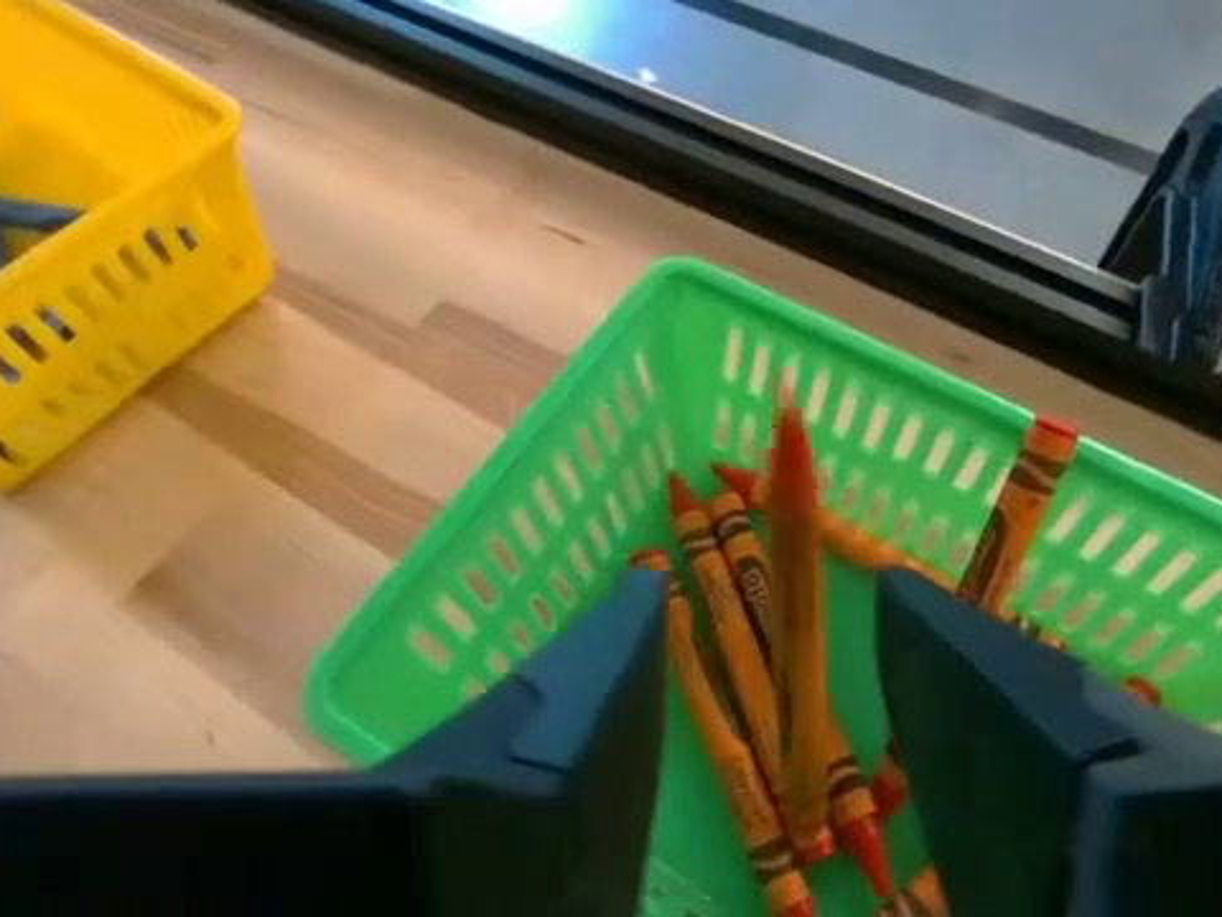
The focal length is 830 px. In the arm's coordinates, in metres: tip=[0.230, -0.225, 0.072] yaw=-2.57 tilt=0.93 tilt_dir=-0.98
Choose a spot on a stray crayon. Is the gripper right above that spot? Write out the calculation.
Stray crayon: at (777, 854)
Spot straight below the gripper: (761, 741)
Error right in the picture ≈ 0.003 m
Error up in the picture ≈ -0.022 m
Picture right, in the arm's axes = (cos(yaw), sin(yaw)) = (cos(-2.57), sin(-2.57)) = (-0.841, -0.541)
Picture up, in the arm's axes = (-sin(yaw), cos(yaw)) = (0.541, -0.841)
Move = error right · picture right + error up · picture up = 0.003 · (-0.841, -0.541) + (-0.022) · (0.541, -0.841) = (-0.014, 0.017) m
Goal = tip + move = (0.230, -0.225) + (-0.014, 0.017) = (0.216, -0.208) m
Length of the move = √((-0.014)² + 0.017²) = 0.022 m
Lined up (within 0.02 m)? 0.022 ≥ 0.02, so no
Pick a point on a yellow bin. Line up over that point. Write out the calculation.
Yellow bin: at (31, 105)
Spot straight below the gripper: (761, 741)
Error right in the picture ≈ -0.233 m
Error up in the picture ≈ 0.195 m
Picture right, in the arm's axes = (cos(yaw), sin(yaw)) = (cos(-2.57), sin(-2.57)) = (-0.841, -0.541)
Picture up, in the arm's axes = (-sin(yaw), cos(yaw)) = (0.541, -0.841)
Move = error right · picture right + error up · picture up = -0.233 · (-0.841, -0.541) + 0.195 · (0.541, -0.841) = (0.301, -0.038) m
Goal = tip + move = (0.230, -0.225) + (0.301, -0.038) = (0.531, -0.263) m
Length of the move = √(0.301² + (-0.038)²) = 0.303 m
Already lined up (within 0.02 m)? 0.303 ≥ 0.02, so no
